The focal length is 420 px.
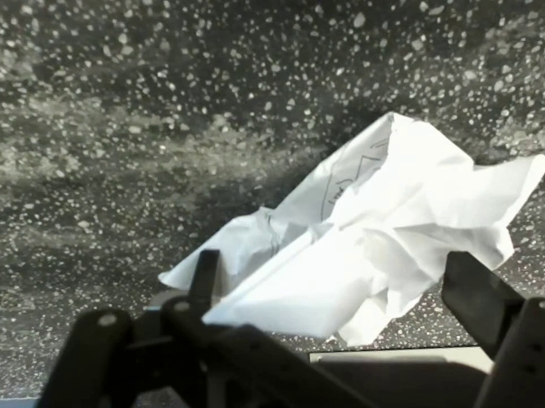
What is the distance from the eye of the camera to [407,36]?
0.132 metres

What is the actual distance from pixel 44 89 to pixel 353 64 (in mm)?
105

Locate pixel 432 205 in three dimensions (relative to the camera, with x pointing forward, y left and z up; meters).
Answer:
(0.148, -0.056, -0.001)

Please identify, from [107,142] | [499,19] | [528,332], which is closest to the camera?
[528,332]

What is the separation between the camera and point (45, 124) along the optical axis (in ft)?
0.489

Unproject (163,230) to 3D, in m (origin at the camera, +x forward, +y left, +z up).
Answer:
(0.184, 0.049, -0.012)

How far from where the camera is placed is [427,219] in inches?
5.81

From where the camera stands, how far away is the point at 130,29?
0.129m

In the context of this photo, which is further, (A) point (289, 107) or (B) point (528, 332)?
(A) point (289, 107)

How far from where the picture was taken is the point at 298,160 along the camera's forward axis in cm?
16.1

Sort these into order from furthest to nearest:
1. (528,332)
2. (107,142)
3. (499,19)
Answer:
(107,142) → (499,19) → (528,332)

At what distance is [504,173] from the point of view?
149 mm

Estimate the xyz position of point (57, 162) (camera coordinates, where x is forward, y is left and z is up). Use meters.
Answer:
(0.160, 0.084, 0.016)

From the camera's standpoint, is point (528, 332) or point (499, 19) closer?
point (528, 332)

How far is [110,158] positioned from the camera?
0.159 m

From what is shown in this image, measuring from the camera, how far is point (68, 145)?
0.508 feet

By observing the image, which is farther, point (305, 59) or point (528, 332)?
point (305, 59)

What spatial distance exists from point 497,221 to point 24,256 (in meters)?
0.201

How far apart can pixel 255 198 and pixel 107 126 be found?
64 mm

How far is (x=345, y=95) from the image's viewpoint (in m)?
0.144

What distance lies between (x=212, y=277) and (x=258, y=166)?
5.3cm

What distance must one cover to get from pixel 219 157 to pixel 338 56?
0.056m

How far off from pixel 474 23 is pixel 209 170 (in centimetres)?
10.2
